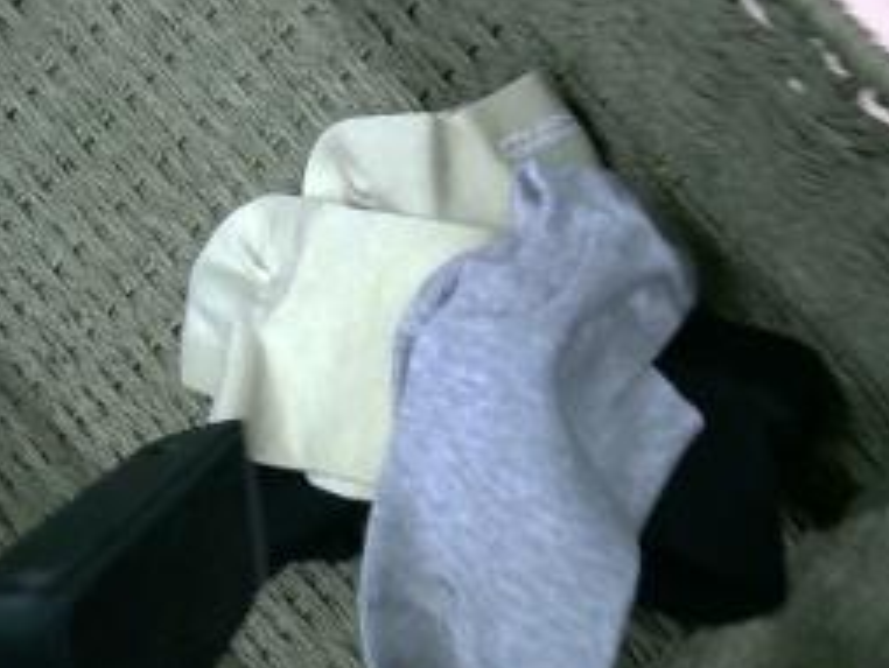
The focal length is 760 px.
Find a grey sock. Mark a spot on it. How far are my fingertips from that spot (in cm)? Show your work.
Where the fingertips would meet: pixel (594, 449), depth: about 11.2 cm
Grey sock: pixel (547, 428), depth: about 18.4 cm
Ahead = object depth - fingertip depth = 18.4 - 11.2 = 7.2 cm
Right of the fingertips: about -0.6 cm
Down from the fingertips: about -0.1 cm
Total distance = sqrt(ahead^2 + right^2 + down^2) = sqrt(7.2^2 + (-0.6)^2 + (-0.1)^2) = 7.2 cm
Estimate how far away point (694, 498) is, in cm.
19.2
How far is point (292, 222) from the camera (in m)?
0.232
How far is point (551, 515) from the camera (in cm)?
17.2
